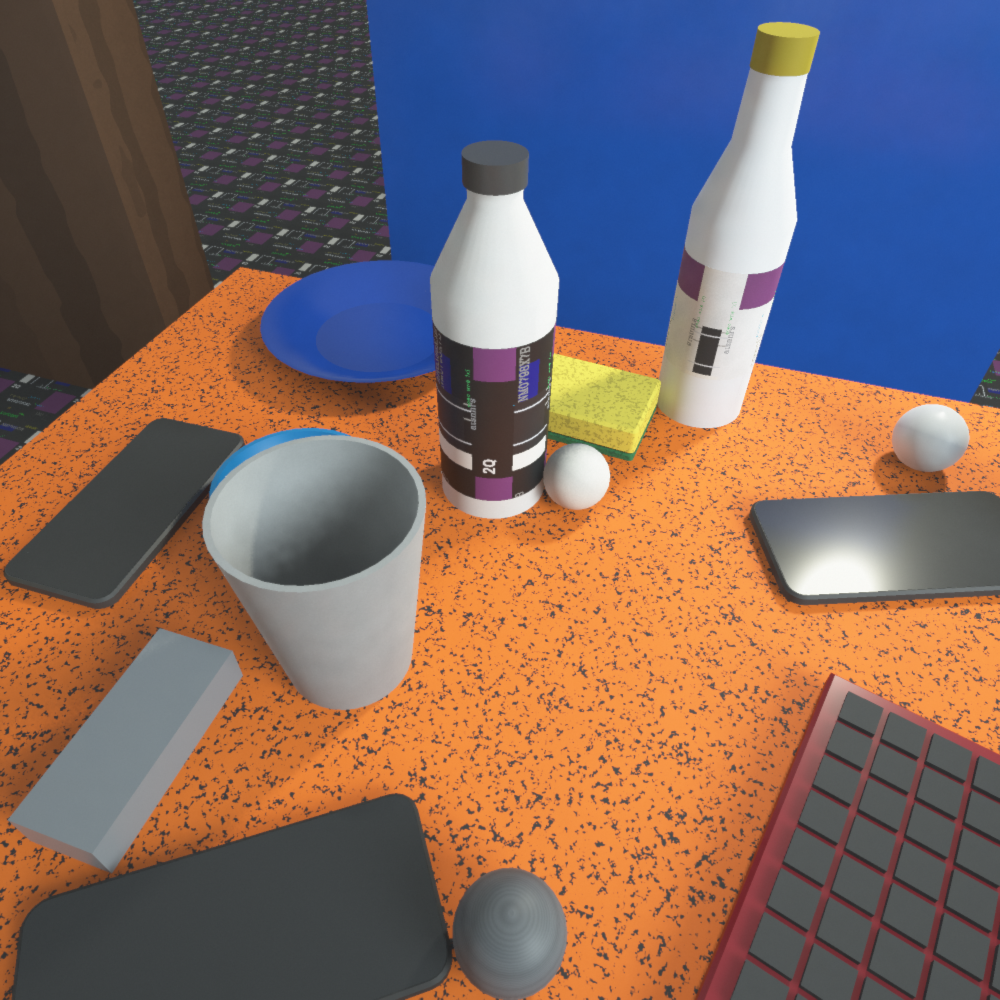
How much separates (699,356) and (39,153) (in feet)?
4.258

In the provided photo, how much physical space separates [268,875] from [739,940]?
0.602ft

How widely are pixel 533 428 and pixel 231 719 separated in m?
0.213

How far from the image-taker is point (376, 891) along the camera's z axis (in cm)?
29.5

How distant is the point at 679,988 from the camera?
0.280 metres

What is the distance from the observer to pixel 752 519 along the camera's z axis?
0.447 meters

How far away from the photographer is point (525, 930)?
0.257m

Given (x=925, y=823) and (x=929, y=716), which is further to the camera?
(x=929, y=716)

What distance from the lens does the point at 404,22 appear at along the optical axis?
2.589ft

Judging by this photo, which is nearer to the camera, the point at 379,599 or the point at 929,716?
the point at 379,599

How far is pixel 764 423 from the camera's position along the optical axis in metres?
0.519

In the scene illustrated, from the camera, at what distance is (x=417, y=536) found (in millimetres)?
299

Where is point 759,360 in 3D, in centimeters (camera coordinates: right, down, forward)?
(31.9, -17.1, 91.9)

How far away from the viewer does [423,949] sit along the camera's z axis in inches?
11.07

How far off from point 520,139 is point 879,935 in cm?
79.8

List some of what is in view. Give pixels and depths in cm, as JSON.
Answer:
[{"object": "bottle", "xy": [737, 239], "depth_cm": 42.1}]

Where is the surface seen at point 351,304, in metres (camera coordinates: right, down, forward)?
(-0.122, -0.161, 0.615)

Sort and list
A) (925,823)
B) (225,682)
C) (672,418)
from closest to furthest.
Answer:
(925,823) → (225,682) → (672,418)
